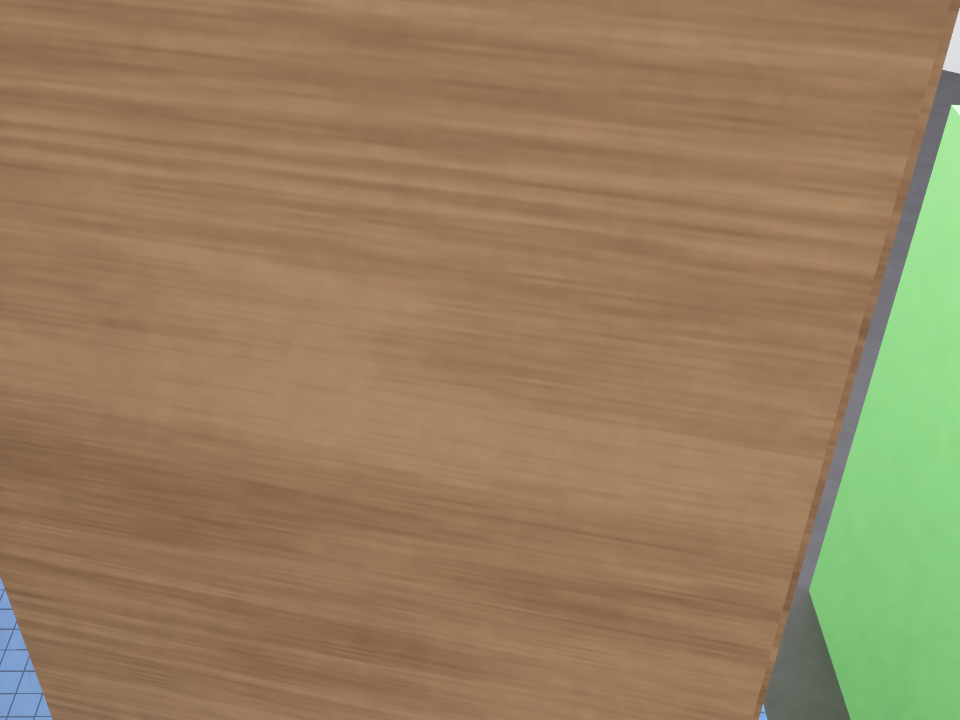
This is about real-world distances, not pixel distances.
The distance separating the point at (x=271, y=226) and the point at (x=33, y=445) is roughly 12.7 centimeters.
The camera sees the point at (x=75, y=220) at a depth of 28.9 centimeters.
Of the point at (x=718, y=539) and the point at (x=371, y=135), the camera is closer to the point at (x=371, y=135).
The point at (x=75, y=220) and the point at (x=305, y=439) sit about 8.5 centimeters from each other.
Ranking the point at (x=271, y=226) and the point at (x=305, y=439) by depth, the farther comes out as the point at (x=305, y=439).
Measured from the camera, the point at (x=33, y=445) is 34.7 centimeters away.
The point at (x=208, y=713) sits 41.7 centimeters from the camera.
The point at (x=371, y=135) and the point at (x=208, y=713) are 25.6 centimeters apart.
